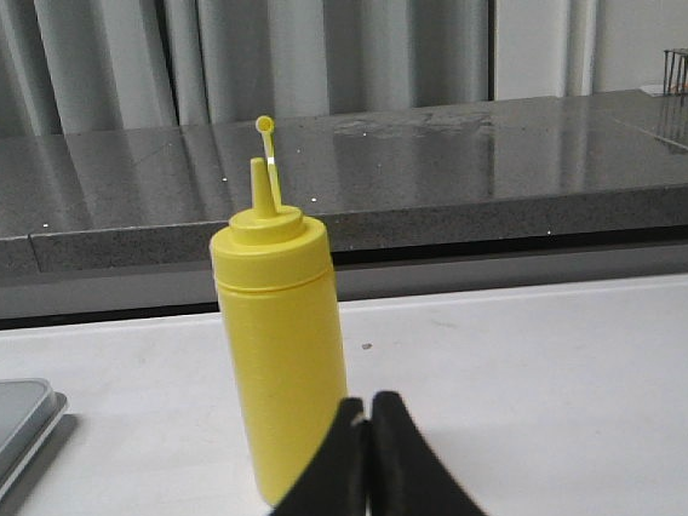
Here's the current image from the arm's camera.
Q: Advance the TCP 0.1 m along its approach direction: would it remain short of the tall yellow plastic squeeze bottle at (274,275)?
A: Yes
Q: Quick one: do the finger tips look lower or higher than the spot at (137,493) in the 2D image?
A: Higher
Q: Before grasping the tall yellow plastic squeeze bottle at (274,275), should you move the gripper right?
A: No
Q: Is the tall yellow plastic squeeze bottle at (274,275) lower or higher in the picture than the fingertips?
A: Higher
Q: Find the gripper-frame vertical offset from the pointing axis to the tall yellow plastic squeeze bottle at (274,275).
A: Down: 0.031 m
